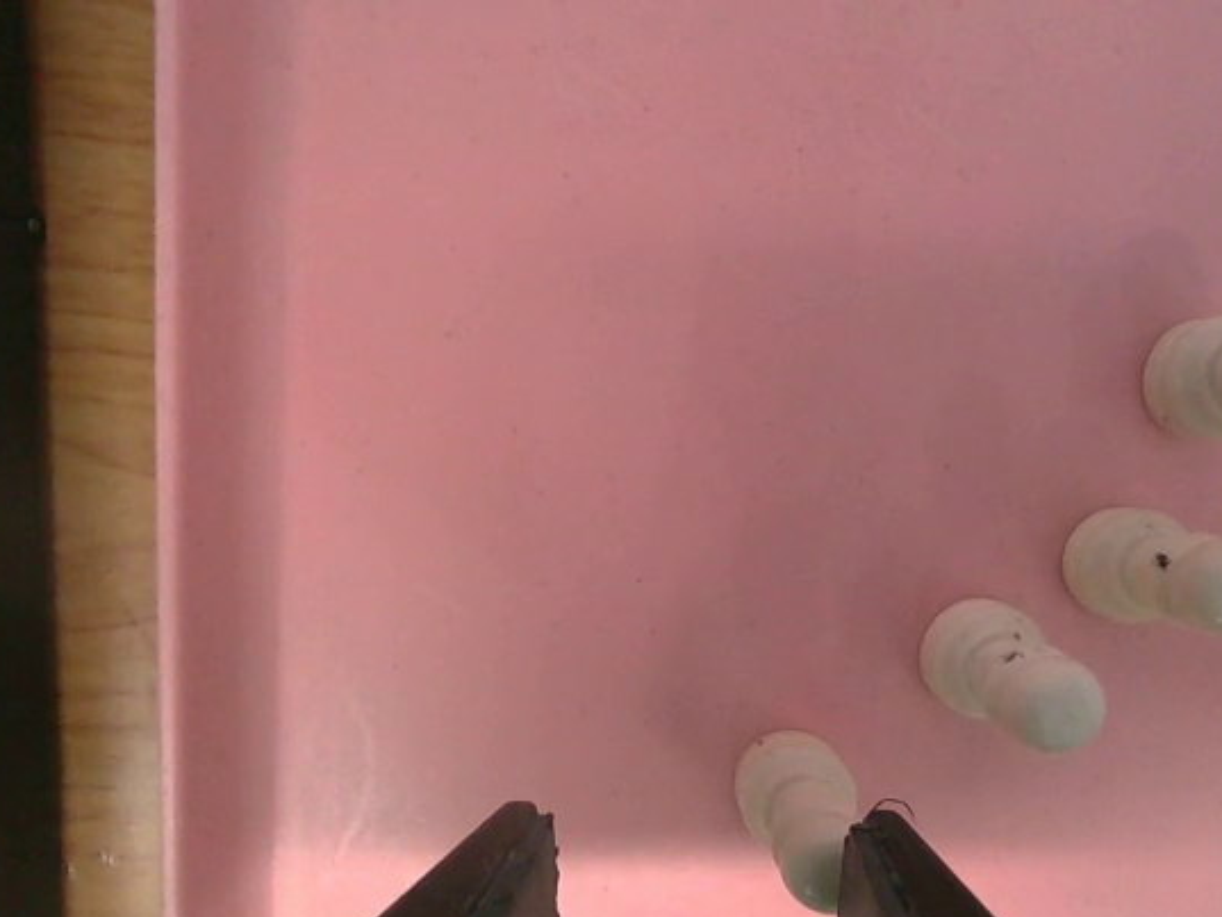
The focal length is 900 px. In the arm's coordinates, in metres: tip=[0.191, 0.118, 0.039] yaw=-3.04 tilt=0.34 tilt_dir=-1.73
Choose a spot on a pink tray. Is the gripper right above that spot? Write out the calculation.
Pink tray: pixel (631, 351)
Spot straight below the gripper: (692, 764)
Offset right in the picture ~ -0.008 m
Offset up in the picture ~ 0.056 m
Picture right, in the arm's axes = (cos(yaw), sin(yaw)) = (cos(-3.04), sin(-3.04)) = (-0.995, -0.101)
Picture up, in the arm's axes = (-sin(yaw), cos(yaw)) = (0.101, -0.995)
Move = offset right * picture right + offset up * picture up = -0.008 * (-0.995, -0.101) + 0.056 * (0.101, -0.995) = (0.014, -0.055) m
Goal = tip + move = (0.191, 0.118) + (0.014, -0.055) = (0.205, 0.063) m
Length of the move = sqrt(0.014**2 + (-0.055)**2) = 0.057 m
Lined up (within 0.02 m)? 0.057 >= 0.02, so no
